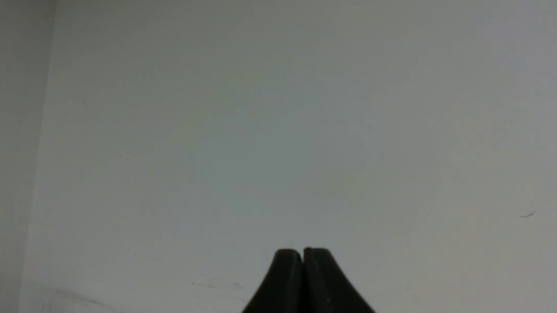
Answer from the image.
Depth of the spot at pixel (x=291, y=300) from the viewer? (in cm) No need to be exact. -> approximately 9 centimeters
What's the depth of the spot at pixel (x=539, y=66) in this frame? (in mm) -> approximately 338 millimeters
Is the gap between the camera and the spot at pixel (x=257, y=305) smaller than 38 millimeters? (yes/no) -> no
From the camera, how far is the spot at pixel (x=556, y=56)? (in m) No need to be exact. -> approximately 0.33 meters
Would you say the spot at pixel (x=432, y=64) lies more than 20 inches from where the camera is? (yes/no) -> no
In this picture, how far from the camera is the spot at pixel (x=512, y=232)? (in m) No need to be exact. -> approximately 0.33 meters
